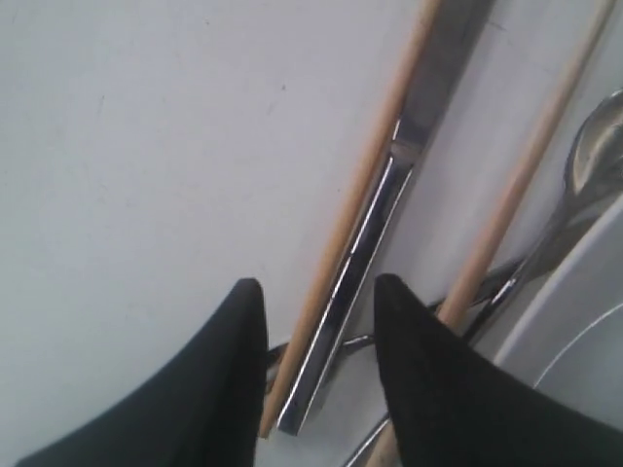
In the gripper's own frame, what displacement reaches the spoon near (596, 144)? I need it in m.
0.102 m right, 0.035 m up, 0.066 m forward

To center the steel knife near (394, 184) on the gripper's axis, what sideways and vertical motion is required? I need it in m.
0.032 m right, 0.020 m up

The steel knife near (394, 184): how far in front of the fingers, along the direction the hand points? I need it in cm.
Approx. 6.6 cm

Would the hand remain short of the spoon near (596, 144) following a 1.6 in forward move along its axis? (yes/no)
Yes

